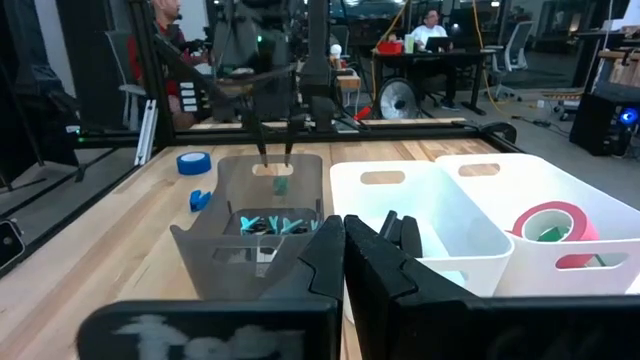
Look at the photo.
Work out how far the spot at (574, 240) is from the camera's viewpoint.
The spot at (574, 240) sits about 27.7cm away.
Any idea how far the spot at (569, 255) is from the spot at (270, 213)?
It's about 34.1cm.
Is distance camera to the spot at (141, 235) smaller than 70cm? (yes/no)
yes
The spot at (564, 46) is how far from the camera?
I'd estimate 384.6cm.
How far does the spot at (279, 296) sit from the spot at (141, 235)?
Around 42.6cm, point to point.
